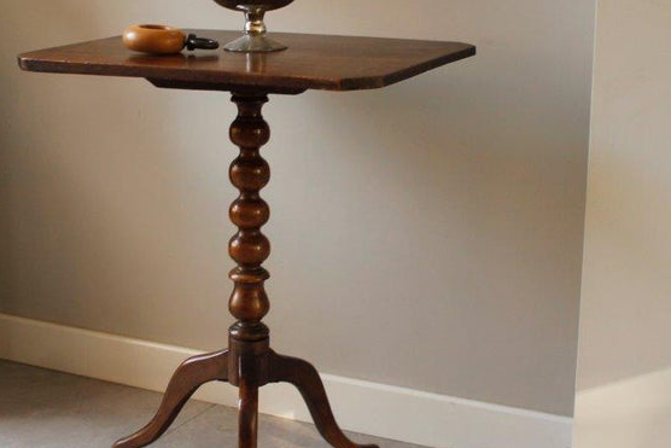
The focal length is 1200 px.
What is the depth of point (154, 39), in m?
1.904
